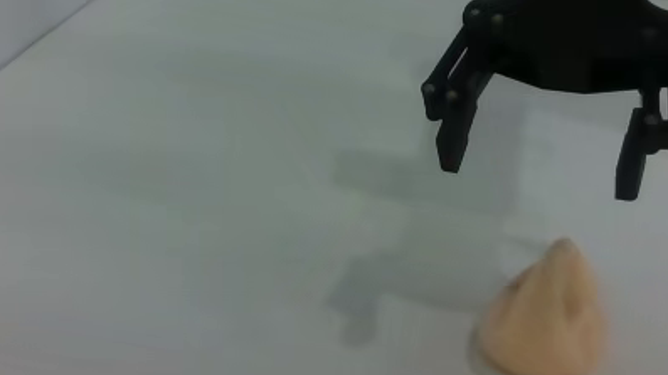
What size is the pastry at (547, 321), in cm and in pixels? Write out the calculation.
Actual size ~ 5.6 cm
Endpoints: (510, 281), (593, 372)
Apparent size = sqrt((593 - 510)**2 + (372 - 281)**2) = 123 px
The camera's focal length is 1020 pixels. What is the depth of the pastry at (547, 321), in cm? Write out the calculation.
Depth = focal length * actual size / apparent size = 1020 * 5.6 / 123 = 46.4 cm
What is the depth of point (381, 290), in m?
0.519
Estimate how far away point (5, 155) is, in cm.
62.7
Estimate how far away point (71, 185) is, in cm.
59.8
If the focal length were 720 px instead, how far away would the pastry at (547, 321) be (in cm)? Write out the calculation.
Depth = focal length * actual size / apparent size = 720 * 5.6 / 123 = 32.8 cm
